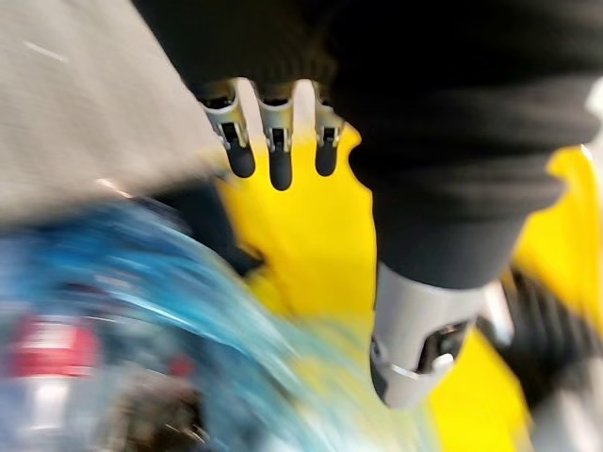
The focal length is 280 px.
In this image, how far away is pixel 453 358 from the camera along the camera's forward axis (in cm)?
8.7

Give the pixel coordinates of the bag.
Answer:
(142, 312)

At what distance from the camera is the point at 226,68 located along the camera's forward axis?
0.237ft

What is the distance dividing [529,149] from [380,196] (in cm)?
2.7

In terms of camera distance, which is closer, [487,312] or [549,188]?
[549,188]

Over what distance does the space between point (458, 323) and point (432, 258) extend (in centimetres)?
2.5

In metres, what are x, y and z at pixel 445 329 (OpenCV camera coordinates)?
(0.038, 0.027, 0.079)

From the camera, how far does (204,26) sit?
62 mm

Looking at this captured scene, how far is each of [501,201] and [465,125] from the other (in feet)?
0.06

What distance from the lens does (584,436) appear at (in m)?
0.18

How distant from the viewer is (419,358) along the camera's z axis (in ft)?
0.29

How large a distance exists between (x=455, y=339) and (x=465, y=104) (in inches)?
2.58

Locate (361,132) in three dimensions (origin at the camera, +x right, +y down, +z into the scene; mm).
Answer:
(11, -22, 61)

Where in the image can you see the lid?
(301,236)

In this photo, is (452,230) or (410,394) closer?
(452,230)

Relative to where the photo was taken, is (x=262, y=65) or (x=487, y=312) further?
(x=487, y=312)

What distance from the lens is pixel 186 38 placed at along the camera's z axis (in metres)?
0.07

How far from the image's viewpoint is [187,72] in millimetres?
75

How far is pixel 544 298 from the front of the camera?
22.8cm
